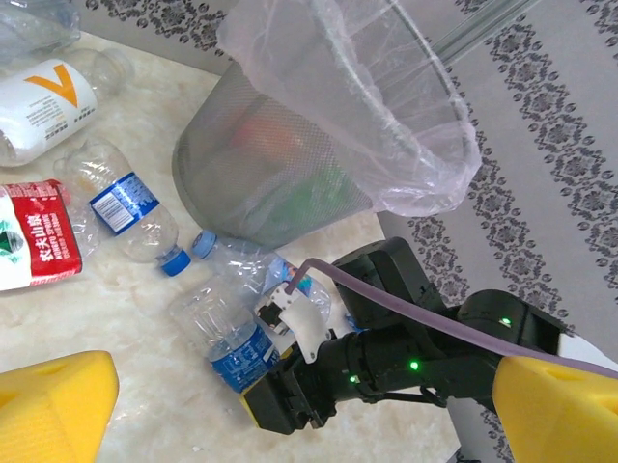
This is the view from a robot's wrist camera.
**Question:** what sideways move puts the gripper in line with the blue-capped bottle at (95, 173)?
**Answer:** 19.8 centimeters to the left

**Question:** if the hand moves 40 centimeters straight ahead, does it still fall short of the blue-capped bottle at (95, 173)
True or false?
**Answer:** false

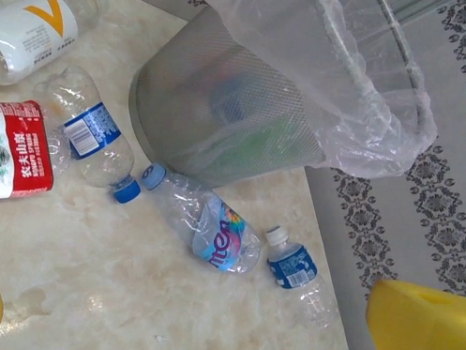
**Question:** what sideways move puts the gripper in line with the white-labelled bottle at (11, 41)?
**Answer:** 15.9 centimeters to the left

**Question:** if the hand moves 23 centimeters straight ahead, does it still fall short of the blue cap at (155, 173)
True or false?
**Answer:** true

